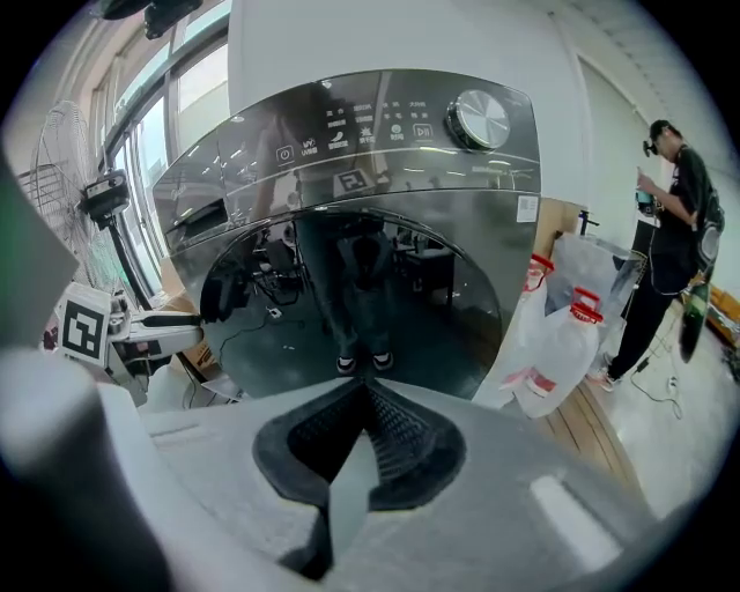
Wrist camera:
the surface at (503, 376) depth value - 40 centimetres.
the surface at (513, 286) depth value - 21 centimetres.
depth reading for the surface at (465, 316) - 24 centimetres.
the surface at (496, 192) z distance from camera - 15 centimetres.
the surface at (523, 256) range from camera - 19 centimetres.
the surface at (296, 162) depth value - 14 centimetres.
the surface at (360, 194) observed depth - 16 centimetres.
